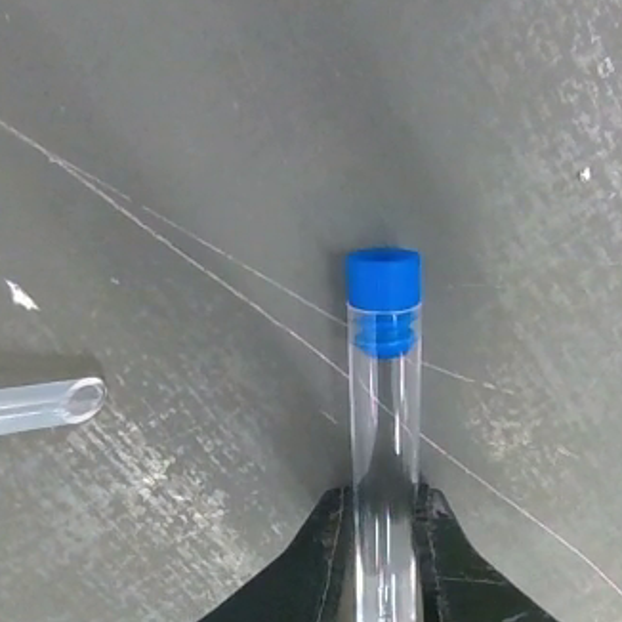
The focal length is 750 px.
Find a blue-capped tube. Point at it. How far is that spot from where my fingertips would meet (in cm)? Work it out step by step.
Where the fingertips would meet: pixel (386, 509), depth ≈ 14.9 cm
Blue-capped tube: pixel (386, 273), depth ≈ 12.3 cm
Forward = object depth - fingertip depth = 12.3 - 14.9 = -2.6 cm
Right of the fingertips ≈ 0.0 cm
Down from the fingertips ≈ -4.2 cm
Distance = √(forward² + right² + down²) = √((-2.6)² + 0.0² + (-4.2)²) = 4.9 cm
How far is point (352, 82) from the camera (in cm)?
12.1
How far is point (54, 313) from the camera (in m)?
0.134
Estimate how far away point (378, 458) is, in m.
0.143
